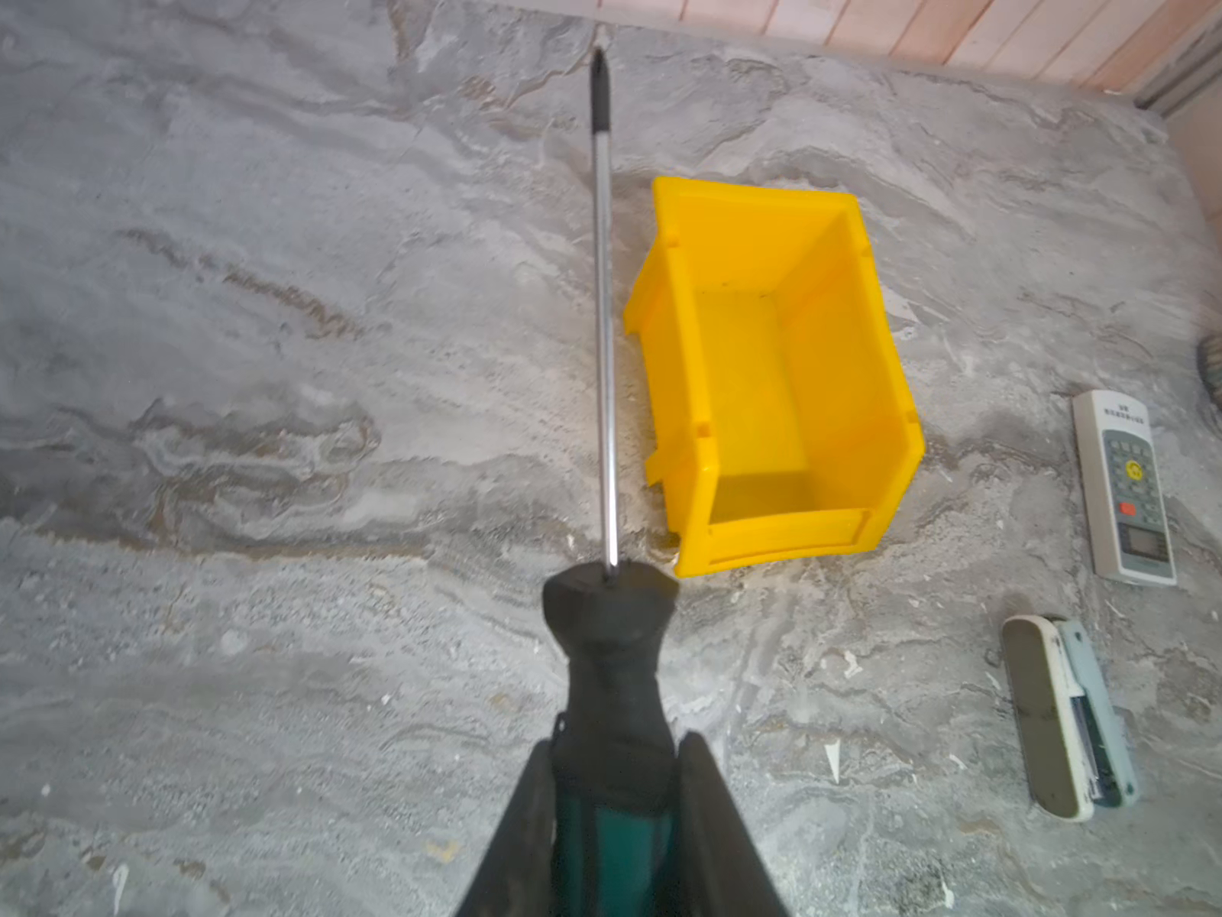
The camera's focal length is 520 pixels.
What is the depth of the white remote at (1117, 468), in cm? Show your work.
Physical size ≈ 13.4 cm
Edges: (1105, 390), (1137, 583)
Apparent size = √((1137 − 1105)² + (583 − 390)²) = 196 px
Distance from the camera = focal length × physical size ÷ apparent size = 520 × 13.4 ÷ 196 = 35.6 cm
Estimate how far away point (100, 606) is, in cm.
22.2
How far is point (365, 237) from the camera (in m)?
0.292
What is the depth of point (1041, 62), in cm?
51.9
